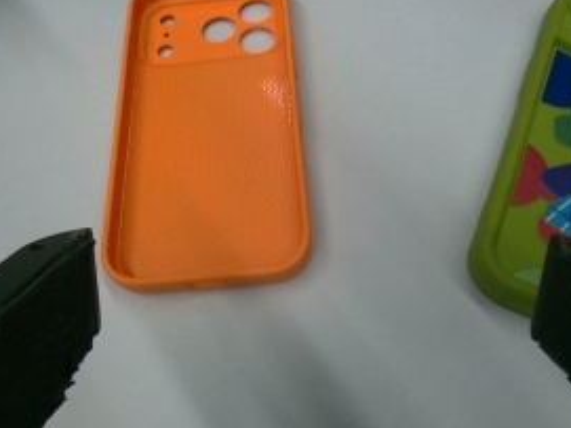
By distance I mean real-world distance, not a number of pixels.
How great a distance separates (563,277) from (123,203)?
0.500 feet

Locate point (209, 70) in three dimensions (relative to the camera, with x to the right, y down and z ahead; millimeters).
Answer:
(-35, -66, 209)

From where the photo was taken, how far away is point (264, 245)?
16.9 centimetres

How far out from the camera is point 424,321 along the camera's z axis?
15.5 centimetres

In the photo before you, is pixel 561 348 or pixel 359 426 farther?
pixel 359 426

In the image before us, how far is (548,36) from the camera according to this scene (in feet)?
0.628

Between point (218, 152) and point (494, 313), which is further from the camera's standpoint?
point (218, 152)

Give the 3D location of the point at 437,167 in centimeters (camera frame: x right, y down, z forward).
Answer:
(5.9, -1.8, 18.0)

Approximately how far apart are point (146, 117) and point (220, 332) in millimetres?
101

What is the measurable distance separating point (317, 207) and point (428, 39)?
0.100m

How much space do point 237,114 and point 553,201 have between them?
12.5 cm

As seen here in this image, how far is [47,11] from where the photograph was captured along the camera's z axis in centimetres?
23.9

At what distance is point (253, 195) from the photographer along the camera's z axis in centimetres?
17.9

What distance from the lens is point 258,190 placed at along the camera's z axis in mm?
180

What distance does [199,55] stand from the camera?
8.41 inches

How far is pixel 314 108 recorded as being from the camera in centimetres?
19.7

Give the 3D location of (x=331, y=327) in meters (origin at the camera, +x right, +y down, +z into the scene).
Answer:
(0.016, 0.038, 0.156)

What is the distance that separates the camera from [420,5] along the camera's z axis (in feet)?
0.725

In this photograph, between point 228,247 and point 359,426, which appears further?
point 228,247

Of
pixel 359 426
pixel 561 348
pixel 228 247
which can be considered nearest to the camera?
pixel 561 348

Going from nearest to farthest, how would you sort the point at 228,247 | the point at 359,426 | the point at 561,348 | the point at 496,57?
the point at 561,348, the point at 359,426, the point at 228,247, the point at 496,57

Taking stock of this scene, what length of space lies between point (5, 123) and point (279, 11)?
140 millimetres

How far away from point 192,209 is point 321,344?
7.0cm
